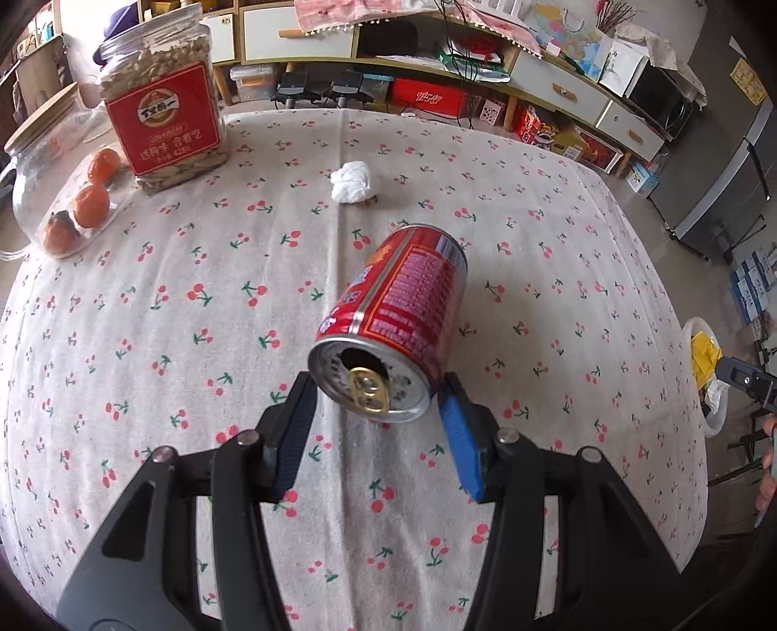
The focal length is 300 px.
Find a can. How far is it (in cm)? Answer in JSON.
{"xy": [379, 353], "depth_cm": 9.1}
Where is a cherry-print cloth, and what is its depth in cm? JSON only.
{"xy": [165, 334], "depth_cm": 14.2}
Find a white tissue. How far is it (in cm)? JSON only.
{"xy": [352, 182], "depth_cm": 19.2}
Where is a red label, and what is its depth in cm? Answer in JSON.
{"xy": [163, 121], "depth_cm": 14.5}
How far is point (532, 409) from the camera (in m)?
0.16
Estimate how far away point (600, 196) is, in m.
0.29
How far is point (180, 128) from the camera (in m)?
0.16
